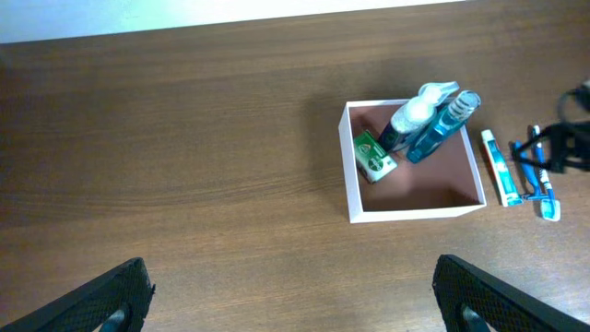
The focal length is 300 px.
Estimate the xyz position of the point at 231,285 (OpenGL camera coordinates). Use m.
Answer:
(-0.108, -0.198, -0.496)

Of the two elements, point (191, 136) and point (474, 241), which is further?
point (191, 136)

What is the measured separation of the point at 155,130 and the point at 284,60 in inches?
12.01

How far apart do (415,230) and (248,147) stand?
342 millimetres

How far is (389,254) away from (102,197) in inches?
20.67

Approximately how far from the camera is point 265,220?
20.96 inches

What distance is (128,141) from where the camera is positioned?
1.914ft

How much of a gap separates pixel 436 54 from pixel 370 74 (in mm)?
161

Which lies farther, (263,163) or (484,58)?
(484,58)

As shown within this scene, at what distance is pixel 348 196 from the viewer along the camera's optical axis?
21.35 inches

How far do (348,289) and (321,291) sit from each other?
0.045 metres

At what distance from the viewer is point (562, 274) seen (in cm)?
50.4

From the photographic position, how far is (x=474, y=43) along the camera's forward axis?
0.667 meters

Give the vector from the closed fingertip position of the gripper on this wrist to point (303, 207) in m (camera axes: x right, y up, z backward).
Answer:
(0.013, -0.041, -0.445)

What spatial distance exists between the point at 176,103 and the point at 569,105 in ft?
2.636

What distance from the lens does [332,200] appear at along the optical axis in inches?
21.47

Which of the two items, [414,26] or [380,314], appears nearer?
[380,314]

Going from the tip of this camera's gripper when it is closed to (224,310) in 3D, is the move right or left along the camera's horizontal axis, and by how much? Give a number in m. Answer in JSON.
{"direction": "left", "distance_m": 0.116}

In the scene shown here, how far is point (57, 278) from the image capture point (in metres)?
0.497

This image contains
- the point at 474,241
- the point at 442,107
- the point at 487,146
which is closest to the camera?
the point at 442,107

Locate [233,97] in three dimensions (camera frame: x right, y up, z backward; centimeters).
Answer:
(-13.0, 14.3, -61.8)

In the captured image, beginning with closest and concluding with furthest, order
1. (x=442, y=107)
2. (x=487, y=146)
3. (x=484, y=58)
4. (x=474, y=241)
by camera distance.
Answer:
1. (x=442, y=107)
2. (x=474, y=241)
3. (x=487, y=146)
4. (x=484, y=58)

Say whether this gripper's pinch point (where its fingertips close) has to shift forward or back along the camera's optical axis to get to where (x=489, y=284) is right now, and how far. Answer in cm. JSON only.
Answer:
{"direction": "back", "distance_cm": 2.4}

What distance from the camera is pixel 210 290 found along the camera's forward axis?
0.492 metres

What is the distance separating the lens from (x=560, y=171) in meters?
0.389

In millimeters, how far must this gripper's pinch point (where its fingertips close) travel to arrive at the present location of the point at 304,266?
433

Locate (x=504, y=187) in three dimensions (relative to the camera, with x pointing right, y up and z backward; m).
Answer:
(0.379, -0.039, -0.541)
